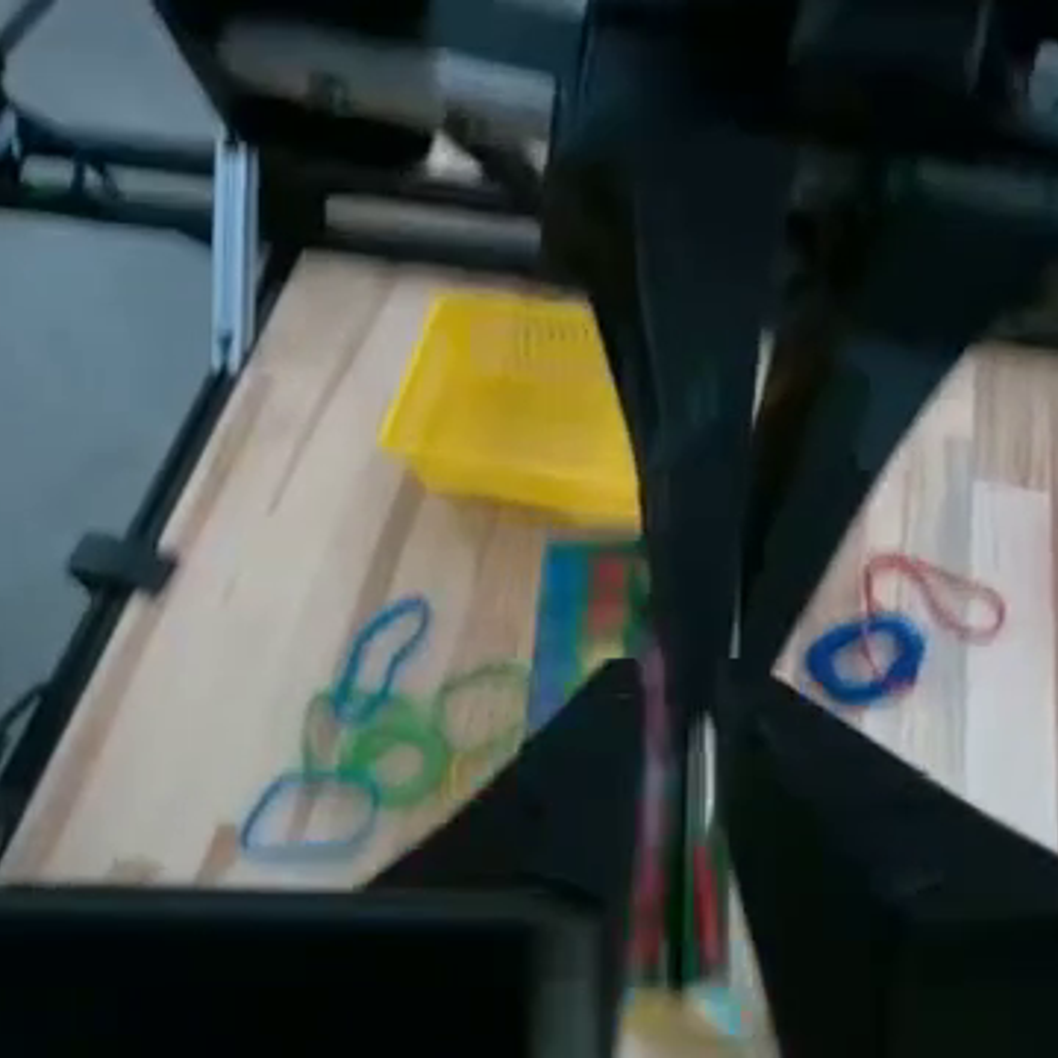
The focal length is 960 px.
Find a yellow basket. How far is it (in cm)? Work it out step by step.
Pixel: (506, 430)
Opposite edges: (504, 497), (546, 301)
Size in the image = sqrt((546 - 504)^2 + (497 - 301)^2) = 200 px
Physical size: about 11.9 cm
Depth = focal length * physical size / size in the image = 960 * 11.9 / 200 = 57.1 cm
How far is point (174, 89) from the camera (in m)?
2.151
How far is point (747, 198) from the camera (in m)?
0.121
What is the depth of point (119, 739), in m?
0.487
